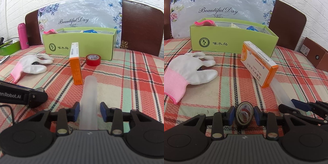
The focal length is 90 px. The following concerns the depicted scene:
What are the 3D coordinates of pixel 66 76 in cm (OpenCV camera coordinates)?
(-4.0, -1.5, 24.0)

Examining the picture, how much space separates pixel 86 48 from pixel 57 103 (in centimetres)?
20.3

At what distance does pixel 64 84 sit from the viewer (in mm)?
214

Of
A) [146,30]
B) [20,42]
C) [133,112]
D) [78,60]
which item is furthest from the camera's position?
[20,42]

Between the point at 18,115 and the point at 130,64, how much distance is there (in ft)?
1.103

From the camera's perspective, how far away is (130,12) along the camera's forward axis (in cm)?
28.3

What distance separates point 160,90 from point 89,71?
19.7cm

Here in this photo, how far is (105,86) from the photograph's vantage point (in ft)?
0.666

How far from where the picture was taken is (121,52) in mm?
342

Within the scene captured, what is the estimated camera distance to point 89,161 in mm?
33

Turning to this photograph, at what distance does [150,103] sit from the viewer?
0.495 feet

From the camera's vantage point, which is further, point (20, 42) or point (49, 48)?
point (20, 42)

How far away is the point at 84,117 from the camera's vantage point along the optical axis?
0.117 m

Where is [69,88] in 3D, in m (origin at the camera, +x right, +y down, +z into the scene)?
(-0.027, 0.015, 0.203)

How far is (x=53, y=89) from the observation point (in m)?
0.206

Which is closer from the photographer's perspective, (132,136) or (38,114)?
(132,136)

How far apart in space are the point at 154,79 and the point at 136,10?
12.21 inches

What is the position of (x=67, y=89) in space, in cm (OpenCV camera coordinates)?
(-3.1, 1.6, 20.2)

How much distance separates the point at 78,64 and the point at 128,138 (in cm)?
15.5

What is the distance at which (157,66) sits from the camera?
249 mm

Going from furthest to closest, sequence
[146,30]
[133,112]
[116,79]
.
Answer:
[146,30]
[116,79]
[133,112]

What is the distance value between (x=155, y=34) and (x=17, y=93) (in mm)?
501

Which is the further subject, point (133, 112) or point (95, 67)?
point (95, 67)
